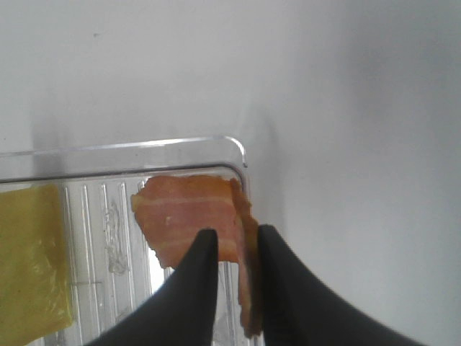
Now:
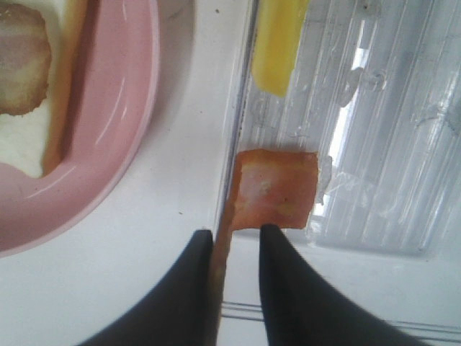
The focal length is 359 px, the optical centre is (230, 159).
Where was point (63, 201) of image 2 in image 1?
out of view
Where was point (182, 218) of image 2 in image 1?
out of view
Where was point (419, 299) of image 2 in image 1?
out of view
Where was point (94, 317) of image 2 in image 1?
out of view
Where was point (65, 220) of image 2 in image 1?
out of view
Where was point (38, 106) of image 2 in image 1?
out of view
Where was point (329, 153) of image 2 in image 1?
out of view
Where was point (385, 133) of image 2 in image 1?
out of view
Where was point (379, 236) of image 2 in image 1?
out of view
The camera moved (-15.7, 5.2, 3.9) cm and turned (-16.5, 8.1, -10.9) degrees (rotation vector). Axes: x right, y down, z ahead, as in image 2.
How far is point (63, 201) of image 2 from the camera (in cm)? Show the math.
Match in image 1: out of view, so can't triangulate
Estimated depth ≈ 17.2 cm
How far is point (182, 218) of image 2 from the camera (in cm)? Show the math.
Match in image 1: out of view, so can't triangulate
Estimated depth ≈ 18.6 cm
